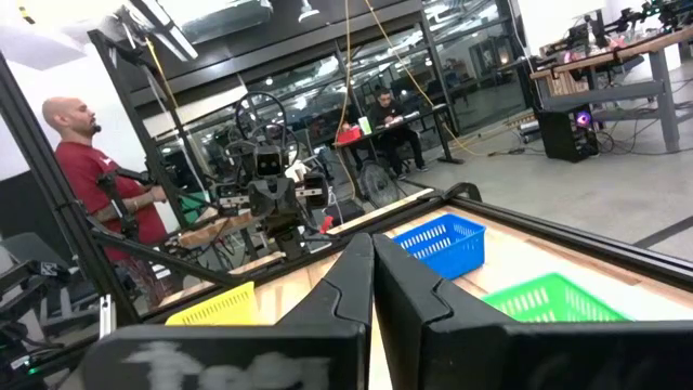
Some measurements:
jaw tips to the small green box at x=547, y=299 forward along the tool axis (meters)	0.194
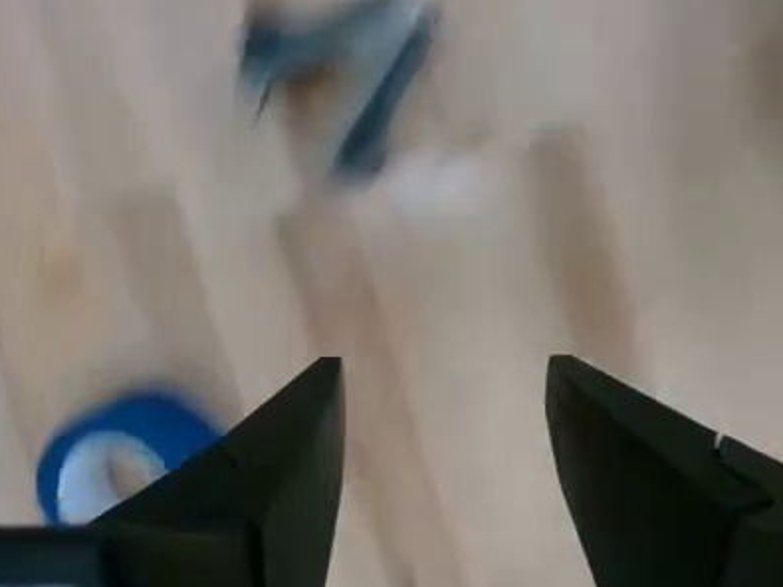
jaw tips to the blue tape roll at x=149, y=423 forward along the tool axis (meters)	0.096
